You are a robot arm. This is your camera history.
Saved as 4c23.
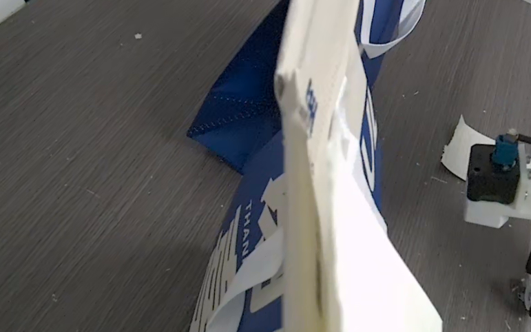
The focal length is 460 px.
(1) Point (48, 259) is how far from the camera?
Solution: Approx. 0.342 meters.
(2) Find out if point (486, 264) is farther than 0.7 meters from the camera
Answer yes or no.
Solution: No.
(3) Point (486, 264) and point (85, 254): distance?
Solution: Approx. 0.327 meters.
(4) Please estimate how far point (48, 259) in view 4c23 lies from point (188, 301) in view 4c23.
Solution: Approx. 0.103 meters.
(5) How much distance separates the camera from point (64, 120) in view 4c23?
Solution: Approx. 0.417 meters.
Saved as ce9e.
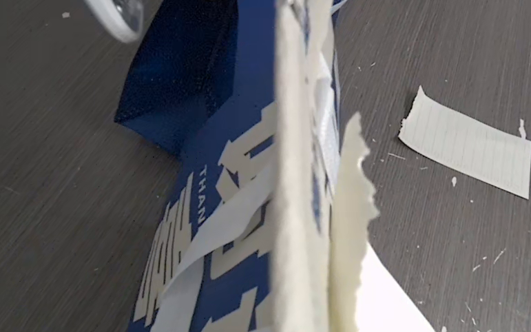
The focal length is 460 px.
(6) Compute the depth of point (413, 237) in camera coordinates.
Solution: Approx. 0.368 meters.
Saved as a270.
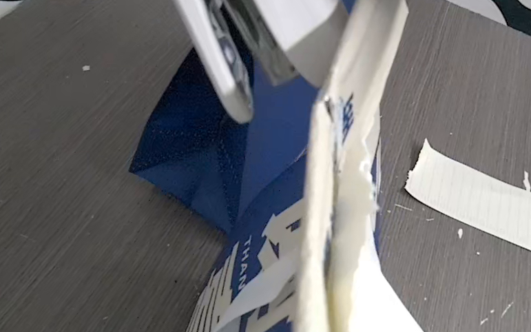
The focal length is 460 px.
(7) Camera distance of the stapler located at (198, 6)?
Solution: Approx. 0.122 meters.
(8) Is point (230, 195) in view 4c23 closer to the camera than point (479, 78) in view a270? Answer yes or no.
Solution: Yes.
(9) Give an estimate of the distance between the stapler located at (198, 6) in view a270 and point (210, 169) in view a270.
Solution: Approx. 0.244 meters.
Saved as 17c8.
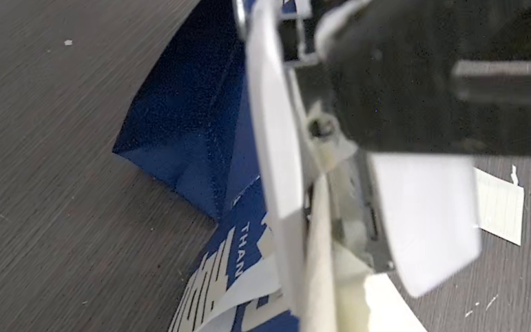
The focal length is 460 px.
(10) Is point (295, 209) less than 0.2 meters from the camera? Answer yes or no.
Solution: Yes.
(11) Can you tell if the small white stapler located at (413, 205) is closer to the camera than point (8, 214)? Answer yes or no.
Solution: Yes.
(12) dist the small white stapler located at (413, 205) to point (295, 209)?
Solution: Approx. 0.020 meters.
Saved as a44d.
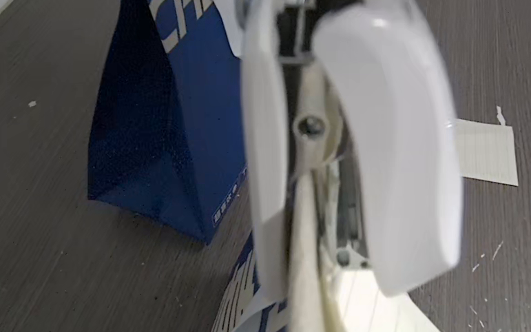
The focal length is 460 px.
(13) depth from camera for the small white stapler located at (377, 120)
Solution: Approx. 0.063 meters.
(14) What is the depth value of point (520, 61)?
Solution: Approx. 0.503 meters.
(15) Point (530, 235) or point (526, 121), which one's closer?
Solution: Point (530, 235).
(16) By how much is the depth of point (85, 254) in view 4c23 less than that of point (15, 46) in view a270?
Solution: 0.131 meters.
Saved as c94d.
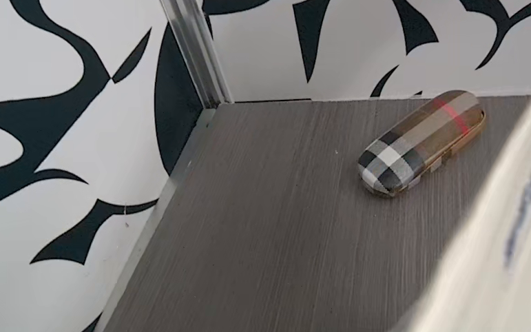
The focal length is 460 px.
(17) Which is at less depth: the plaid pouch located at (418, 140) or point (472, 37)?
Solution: The plaid pouch located at (418, 140).
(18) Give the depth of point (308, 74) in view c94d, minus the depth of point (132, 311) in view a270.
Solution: 0.322 meters.
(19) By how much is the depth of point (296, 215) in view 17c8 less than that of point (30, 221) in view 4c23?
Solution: 0.277 meters.
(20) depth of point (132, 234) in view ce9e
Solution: Approx. 0.342 meters.
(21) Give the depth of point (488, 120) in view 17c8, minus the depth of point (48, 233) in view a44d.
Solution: -0.316 meters.
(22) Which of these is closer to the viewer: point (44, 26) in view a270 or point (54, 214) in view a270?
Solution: Point (54, 214) in view a270.
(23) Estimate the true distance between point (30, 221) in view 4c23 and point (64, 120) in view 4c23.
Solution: Approx. 0.096 meters.
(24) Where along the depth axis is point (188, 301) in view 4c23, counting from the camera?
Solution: Approx. 0.336 meters.
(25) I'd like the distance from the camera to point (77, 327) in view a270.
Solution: Approx. 0.319 meters.
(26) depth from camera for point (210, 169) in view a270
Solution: Approx. 0.361 meters.
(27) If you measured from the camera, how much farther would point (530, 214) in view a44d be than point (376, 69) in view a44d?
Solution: Approx. 0.320 meters.
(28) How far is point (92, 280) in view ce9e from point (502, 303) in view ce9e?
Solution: Approx. 0.306 meters.
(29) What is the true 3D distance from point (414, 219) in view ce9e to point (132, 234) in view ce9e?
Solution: Approx. 0.225 meters.
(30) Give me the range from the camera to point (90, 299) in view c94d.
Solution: Approx. 0.473 meters.
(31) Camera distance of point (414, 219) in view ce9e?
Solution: Approx. 0.378 meters.
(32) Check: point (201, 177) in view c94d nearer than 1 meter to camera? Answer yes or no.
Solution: Yes.
